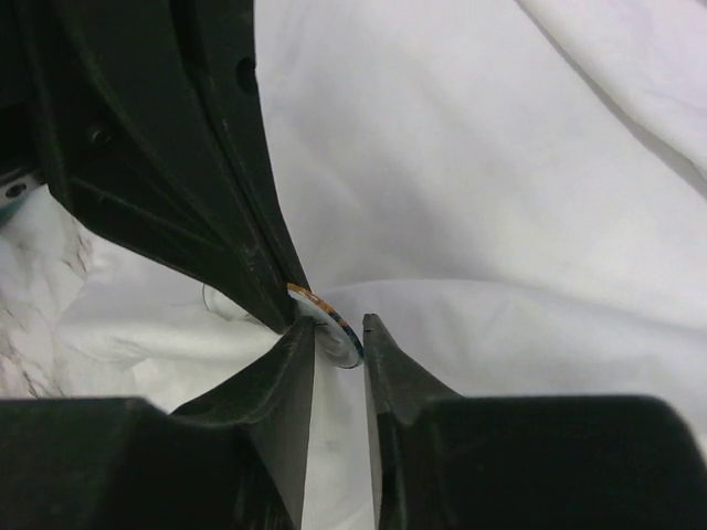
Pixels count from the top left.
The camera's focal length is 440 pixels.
Comparing how far the point at 502,381 and the point at 297,25 are from the camera, the nearer is the point at 502,381.
Comparing how far the point at 162,360 and the point at 291,330 are from the camera, the nearer is the point at 291,330.
Comparing how far the point at 179,110 and the point at 535,240 are from the camera, the nearer is the point at 179,110.
In this image, the depth of the point at 12,263 is roughly 35.2 cm.
Between the point at 297,25 and the point at 179,110, the distance is 24.3 cm.
